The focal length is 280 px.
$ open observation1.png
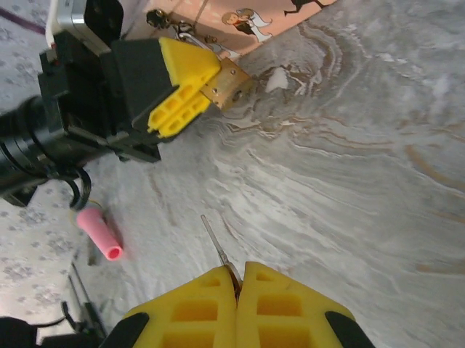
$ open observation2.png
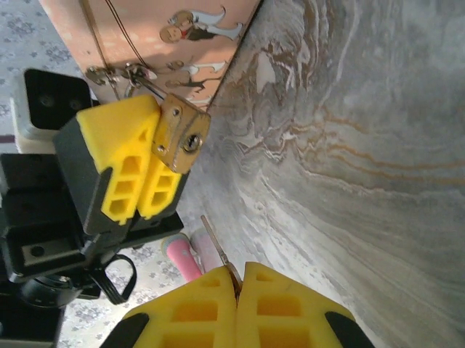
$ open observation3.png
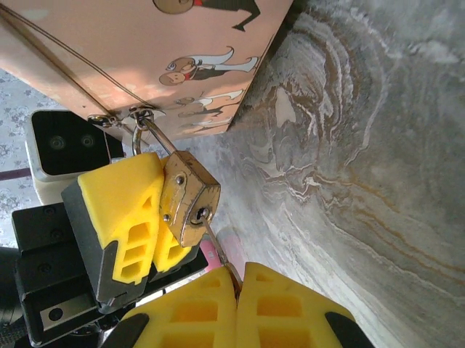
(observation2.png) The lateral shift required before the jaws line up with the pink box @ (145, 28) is 4.1 cm to the left.
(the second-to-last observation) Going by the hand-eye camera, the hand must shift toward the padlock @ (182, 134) up.
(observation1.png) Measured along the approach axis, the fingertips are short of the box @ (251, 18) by 15.6 cm.
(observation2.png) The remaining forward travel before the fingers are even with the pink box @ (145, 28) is 7.8 cm.
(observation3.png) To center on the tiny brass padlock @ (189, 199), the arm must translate left.
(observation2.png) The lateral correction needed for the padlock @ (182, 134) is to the left.
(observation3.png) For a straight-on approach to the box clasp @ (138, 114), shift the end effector 4.7 cm to the left and 4.0 cm up.
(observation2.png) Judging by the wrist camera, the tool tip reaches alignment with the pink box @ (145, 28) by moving up.
